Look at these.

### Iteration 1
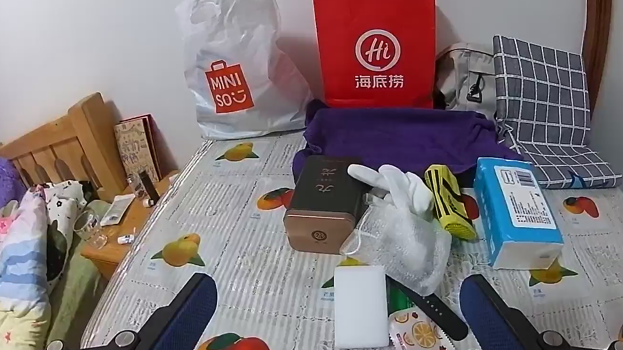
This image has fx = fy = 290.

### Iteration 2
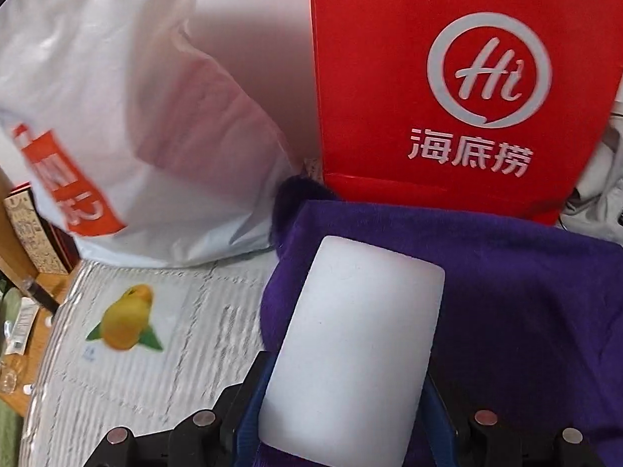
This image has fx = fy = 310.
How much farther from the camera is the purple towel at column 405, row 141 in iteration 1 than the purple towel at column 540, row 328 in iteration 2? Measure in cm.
31.4 cm
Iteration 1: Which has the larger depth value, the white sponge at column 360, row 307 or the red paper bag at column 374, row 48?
the red paper bag
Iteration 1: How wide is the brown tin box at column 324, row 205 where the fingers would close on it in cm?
8.5 cm
